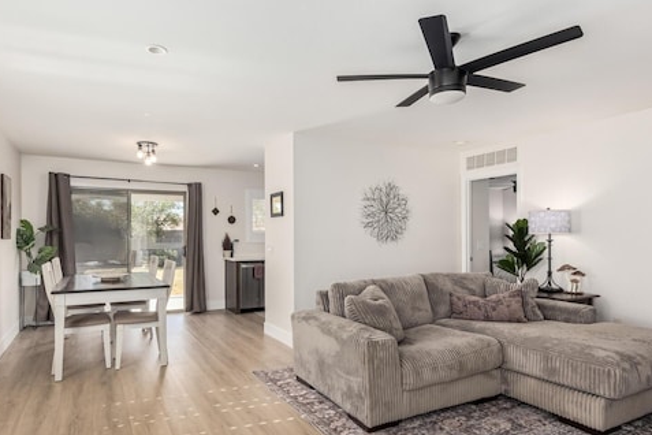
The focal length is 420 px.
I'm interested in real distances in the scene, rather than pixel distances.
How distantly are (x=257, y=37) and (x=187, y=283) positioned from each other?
5121 millimetres

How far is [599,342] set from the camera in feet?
9.91

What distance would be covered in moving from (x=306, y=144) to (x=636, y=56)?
2.95 meters

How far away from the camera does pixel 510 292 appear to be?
395cm

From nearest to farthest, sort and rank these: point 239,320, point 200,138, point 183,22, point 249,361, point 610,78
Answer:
point 183,22 → point 610,78 → point 249,361 → point 200,138 → point 239,320

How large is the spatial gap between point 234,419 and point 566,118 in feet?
13.8

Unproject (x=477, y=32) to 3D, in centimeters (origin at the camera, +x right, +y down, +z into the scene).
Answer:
(85, -105, 254)

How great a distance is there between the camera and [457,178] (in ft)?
20.2

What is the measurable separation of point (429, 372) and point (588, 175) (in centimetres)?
315

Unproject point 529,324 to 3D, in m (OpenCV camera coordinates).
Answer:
(1.69, 0.91, 3.67)

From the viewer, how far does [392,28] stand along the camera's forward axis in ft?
8.06

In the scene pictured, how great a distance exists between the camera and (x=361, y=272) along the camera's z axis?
5.23 metres

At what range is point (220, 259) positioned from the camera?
715cm

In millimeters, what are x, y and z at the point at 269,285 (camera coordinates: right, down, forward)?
(-733, 873, 5295)

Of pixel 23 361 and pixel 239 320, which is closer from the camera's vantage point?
pixel 23 361

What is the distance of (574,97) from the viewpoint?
12.6 feet

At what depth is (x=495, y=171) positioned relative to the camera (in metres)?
5.73

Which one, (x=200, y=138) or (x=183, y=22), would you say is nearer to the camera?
(x=183, y=22)

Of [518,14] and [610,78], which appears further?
[610,78]

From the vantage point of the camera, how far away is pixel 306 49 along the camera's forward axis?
268 cm

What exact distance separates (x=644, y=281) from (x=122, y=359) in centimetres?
518

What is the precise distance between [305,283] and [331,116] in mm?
1871

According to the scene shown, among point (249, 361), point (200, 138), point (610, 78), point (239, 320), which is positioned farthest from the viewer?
point (239, 320)
